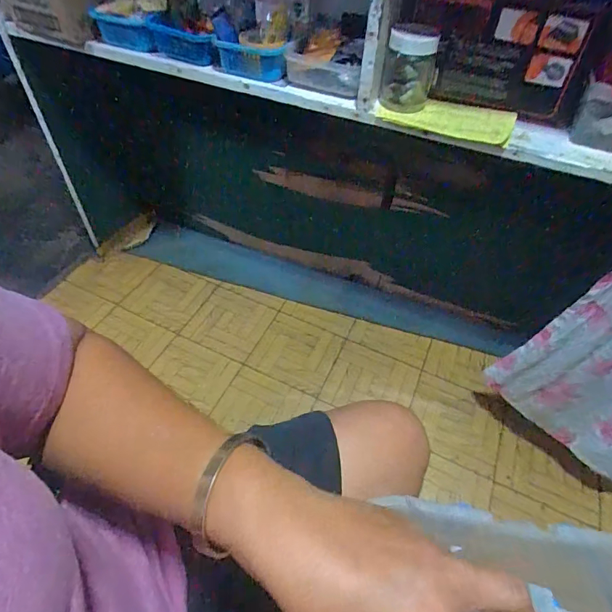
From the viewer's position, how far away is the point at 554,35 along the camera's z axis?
566 mm

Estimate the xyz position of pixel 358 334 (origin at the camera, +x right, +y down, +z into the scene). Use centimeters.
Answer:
(14.9, 8.0, 118.9)

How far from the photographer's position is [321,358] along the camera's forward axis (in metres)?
1.137

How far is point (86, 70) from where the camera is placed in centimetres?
86.6

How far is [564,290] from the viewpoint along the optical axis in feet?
3.553

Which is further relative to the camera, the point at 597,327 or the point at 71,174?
the point at 71,174

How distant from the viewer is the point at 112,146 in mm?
1132

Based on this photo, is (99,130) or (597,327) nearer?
(597,327)

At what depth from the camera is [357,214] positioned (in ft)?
3.765

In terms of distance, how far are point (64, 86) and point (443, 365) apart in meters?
1.108

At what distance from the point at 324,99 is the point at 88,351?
1.904ft

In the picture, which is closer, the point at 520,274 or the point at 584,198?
the point at 584,198

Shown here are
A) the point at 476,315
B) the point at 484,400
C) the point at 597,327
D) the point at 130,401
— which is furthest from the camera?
the point at 476,315

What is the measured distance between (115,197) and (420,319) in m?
1.010

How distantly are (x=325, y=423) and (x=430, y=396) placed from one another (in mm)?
708

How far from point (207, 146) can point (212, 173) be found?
4.75 inches

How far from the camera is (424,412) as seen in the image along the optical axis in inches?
41.13

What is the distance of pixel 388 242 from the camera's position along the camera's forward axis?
3.919 feet

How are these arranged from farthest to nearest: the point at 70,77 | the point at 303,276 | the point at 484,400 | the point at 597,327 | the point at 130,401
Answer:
the point at 303,276, the point at 484,400, the point at 70,77, the point at 597,327, the point at 130,401

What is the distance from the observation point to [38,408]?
0.795 feet

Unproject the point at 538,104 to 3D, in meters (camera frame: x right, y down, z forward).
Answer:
(0.355, -0.307, 0.639)

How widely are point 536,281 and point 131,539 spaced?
1.103 meters

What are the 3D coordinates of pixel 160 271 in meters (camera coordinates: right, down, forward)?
(-0.445, -0.106, 1.307)
